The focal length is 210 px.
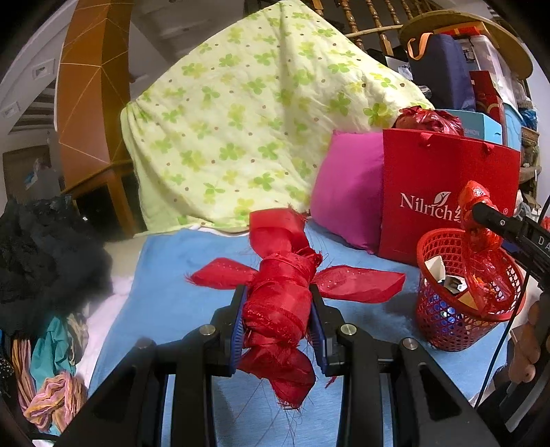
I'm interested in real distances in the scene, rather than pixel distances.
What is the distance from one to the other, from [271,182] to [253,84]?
0.553 meters

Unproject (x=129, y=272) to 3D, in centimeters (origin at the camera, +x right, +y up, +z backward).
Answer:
(-54.0, -13.8, -64.4)

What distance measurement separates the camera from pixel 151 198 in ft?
3.246

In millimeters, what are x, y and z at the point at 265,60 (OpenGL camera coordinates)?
(-47, 946, -845)

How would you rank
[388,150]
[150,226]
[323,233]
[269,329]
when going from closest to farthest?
[269,329] → [388,150] → [323,233] → [150,226]

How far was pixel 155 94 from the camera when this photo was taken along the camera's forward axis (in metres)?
0.829

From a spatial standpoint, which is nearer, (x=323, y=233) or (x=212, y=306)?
(x=212, y=306)

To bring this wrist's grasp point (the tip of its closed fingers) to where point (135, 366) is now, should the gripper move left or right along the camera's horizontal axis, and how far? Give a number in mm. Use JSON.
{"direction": "left", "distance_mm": 48}

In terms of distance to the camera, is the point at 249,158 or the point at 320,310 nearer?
the point at 320,310

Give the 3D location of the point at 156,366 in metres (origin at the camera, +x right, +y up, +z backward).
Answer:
(-0.043, -0.048, -0.057)

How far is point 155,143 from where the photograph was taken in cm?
88.1

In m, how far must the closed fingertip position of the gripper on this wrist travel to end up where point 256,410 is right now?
0.239

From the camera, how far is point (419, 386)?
0.136 feet

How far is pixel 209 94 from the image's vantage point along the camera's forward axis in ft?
2.884

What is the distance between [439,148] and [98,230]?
1344mm

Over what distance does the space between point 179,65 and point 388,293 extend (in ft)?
4.390

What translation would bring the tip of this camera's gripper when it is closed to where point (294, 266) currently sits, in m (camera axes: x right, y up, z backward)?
(0.011, 0.017, 0.015)

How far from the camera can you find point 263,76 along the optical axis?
87.9 centimetres

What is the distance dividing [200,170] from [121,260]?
0.563 meters

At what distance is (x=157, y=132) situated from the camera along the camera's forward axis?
0.880 meters

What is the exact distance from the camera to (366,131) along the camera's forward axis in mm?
656

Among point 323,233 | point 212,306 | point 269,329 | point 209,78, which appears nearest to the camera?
point 269,329

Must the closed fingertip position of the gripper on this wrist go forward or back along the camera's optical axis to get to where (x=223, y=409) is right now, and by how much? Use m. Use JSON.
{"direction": "forward", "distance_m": 0.097}

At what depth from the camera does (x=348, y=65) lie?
607 mm

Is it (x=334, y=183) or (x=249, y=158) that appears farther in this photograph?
(x=249, y=158)

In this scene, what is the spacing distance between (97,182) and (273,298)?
3.687ft

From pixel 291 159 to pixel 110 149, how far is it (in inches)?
36.50
